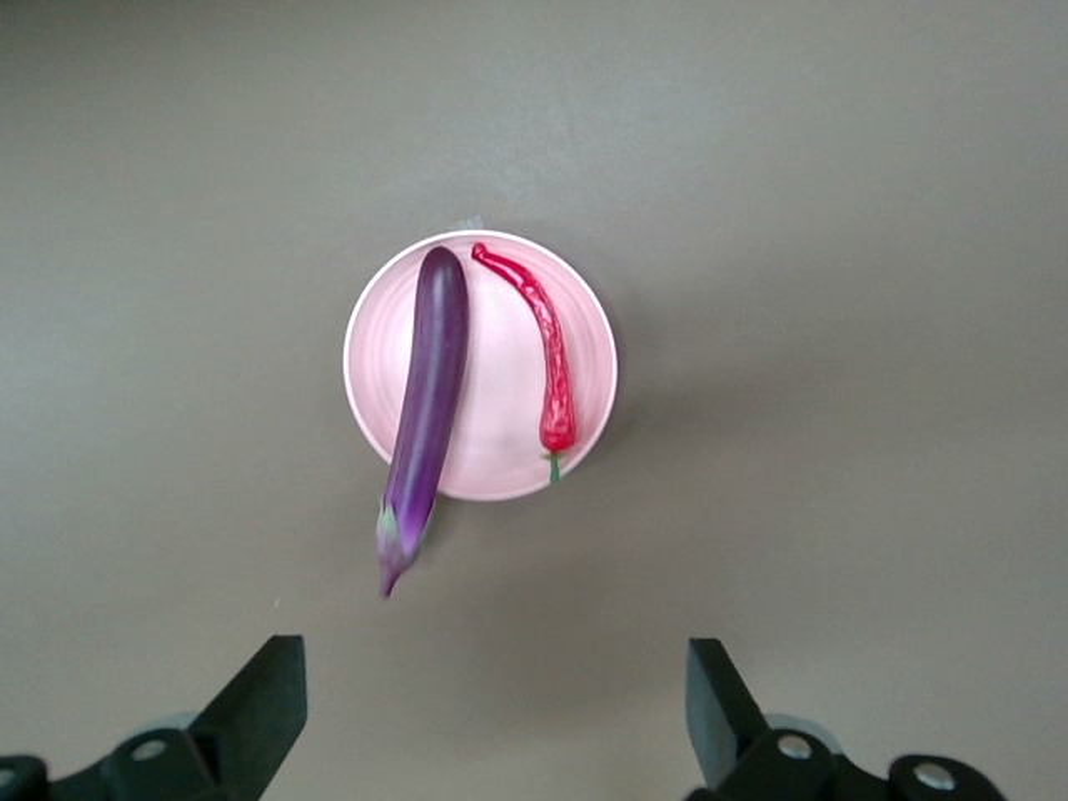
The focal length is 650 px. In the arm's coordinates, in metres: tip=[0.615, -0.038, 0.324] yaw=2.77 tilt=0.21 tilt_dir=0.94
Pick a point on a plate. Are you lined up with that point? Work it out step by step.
Plate: at (503, 384)
Where the gripper would land: (547, 368)
Error right in the image ~ -0.034 m
Error up in the image ~ -0.014 m
Image right, in the arm's axes = (cos(yaw), sin(yaw)) = (cos(2.77), sin(2.77)) = (-0.932, 0.363)
Image up, in the arm's axes = (-sin(yaw), cos(yaw)) = (-0.363, -0.932)
Move = error right * image right + error up * image up = -0.034 * (-0.932, 0.363) + (-0.014) * (-0.363, -0.932) = (0.037, 0.001) m
New position = tip + move = (0.615, -0.038) + (0.037, 0.001) = (0.652, -0.037) m
Length of the move = sqrt(0.037**2 + 0.001**2) = 0.037 m
Lined up (within 0.02 m)? 0.037 >= 0.02, so no
